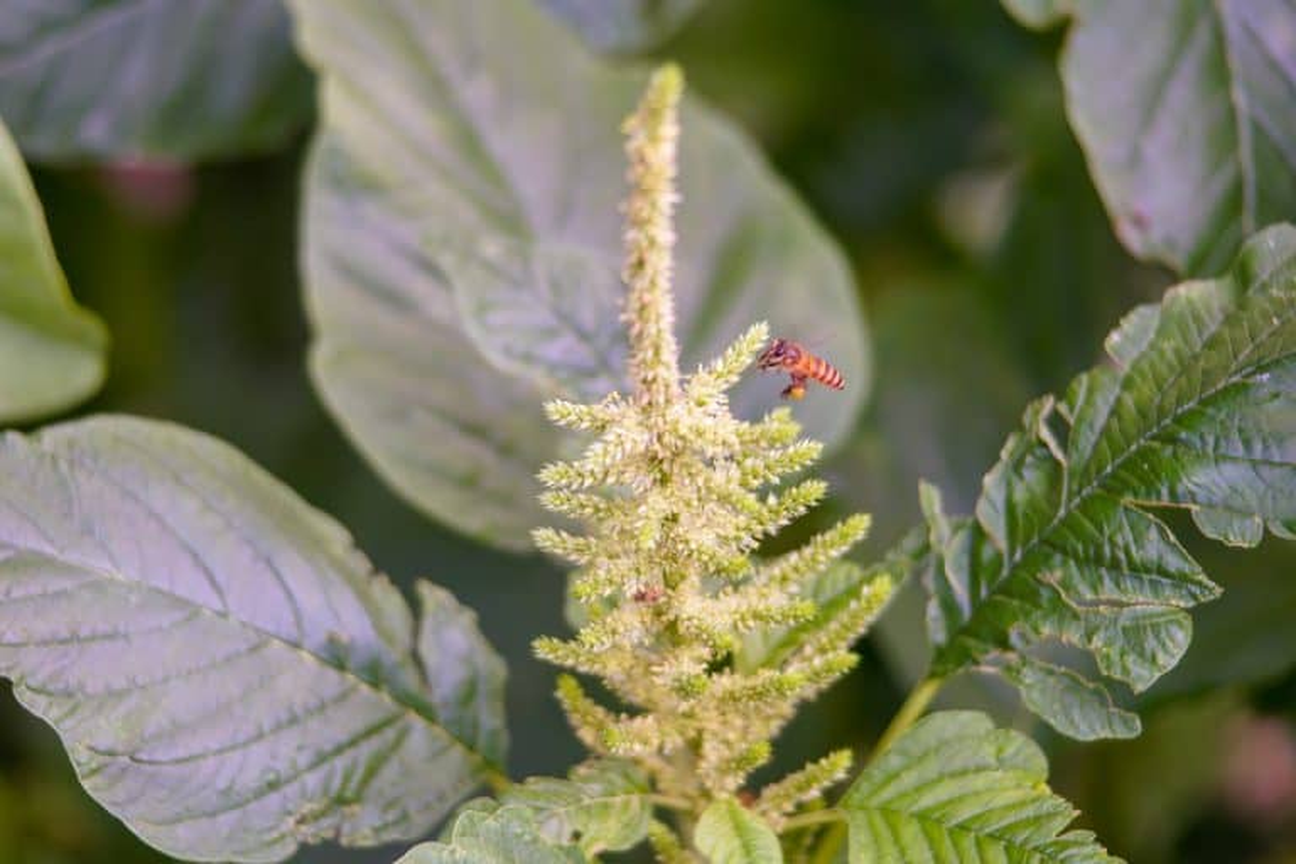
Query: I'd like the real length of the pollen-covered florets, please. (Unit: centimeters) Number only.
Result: 9.7
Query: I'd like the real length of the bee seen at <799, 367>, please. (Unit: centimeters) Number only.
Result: 1.4
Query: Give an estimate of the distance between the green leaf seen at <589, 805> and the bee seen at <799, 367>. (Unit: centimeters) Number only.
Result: 7.7
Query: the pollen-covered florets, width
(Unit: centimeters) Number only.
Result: 4.5
